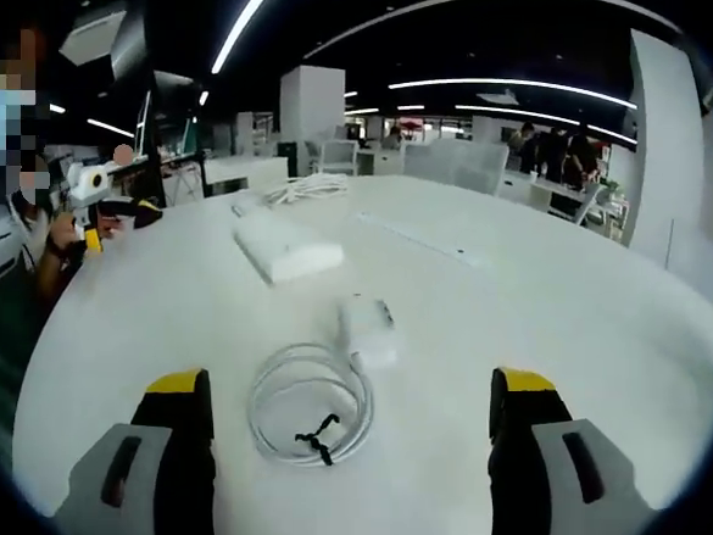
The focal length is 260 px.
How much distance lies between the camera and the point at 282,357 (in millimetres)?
188

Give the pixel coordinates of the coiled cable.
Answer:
(312, 405)

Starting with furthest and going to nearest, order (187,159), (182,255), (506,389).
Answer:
(187,159) → (182,255) → (506,389)

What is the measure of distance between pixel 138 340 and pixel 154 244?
0.29 m

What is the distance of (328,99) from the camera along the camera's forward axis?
14.123 ft

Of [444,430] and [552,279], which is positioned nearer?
[444,430]

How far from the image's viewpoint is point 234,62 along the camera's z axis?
3.52 m

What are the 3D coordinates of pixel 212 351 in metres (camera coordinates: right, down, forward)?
(-0.121, 0.072, 0.186)

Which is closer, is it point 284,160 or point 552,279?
point 552,279

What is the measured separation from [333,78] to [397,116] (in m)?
1.62

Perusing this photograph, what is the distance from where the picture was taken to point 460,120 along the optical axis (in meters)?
4.31

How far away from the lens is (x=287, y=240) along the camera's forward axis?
30.6cm

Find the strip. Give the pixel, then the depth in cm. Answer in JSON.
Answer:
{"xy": [284, 245], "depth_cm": 29.6}

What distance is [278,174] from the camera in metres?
2.23

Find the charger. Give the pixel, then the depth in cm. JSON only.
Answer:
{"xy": [367, 330], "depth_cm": 16.2}

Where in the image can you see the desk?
(595, 338)

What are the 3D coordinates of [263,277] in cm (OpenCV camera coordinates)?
(-11.1, 1.2, 29.4)

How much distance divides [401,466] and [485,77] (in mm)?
5169

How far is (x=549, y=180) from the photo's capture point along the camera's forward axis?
2229 millimetres

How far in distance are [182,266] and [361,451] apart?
33.7cm

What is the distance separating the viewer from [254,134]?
4.78 metres
